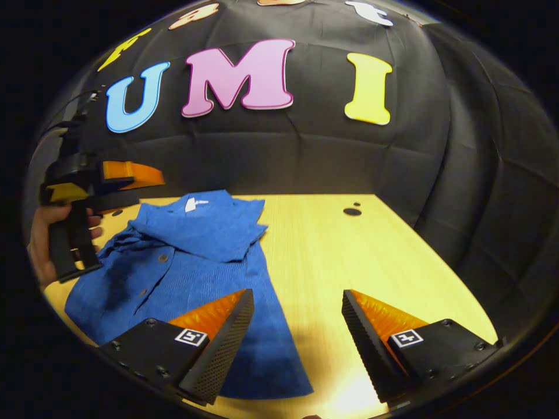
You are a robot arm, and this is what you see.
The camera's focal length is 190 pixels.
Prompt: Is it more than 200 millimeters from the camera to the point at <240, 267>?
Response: yes

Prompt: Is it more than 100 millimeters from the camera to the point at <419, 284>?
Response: yes

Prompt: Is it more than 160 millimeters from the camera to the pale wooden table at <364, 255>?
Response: yes

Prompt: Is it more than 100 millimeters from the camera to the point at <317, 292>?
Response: yes

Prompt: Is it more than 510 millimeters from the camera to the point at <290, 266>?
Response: no

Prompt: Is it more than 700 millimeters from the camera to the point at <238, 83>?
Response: no

